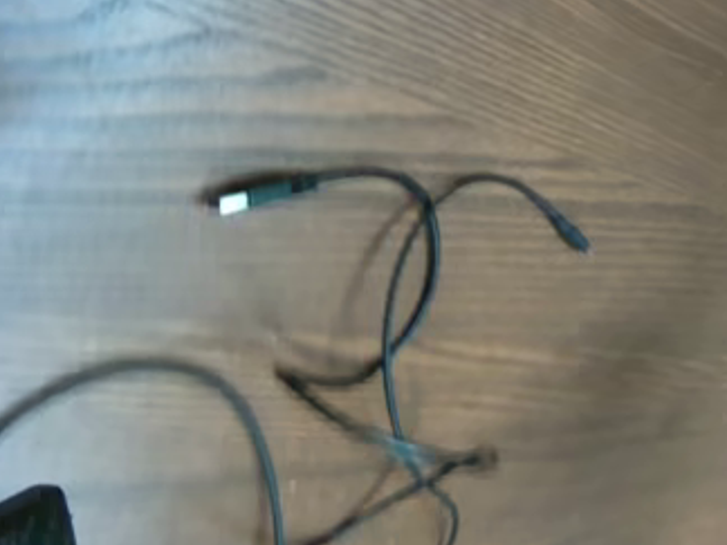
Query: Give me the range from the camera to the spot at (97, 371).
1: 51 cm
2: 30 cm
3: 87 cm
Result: 2
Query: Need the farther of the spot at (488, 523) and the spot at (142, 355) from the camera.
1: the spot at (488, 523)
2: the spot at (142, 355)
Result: 1
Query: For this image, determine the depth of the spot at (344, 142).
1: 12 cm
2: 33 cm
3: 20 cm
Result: 2
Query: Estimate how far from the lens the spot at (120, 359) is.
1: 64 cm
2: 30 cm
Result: 2
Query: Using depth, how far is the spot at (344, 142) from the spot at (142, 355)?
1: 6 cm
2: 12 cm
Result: 2
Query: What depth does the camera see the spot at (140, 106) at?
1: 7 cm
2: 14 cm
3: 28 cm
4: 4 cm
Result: 3
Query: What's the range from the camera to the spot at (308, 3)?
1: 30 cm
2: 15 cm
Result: 1
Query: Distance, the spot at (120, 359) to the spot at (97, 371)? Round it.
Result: 1 cm
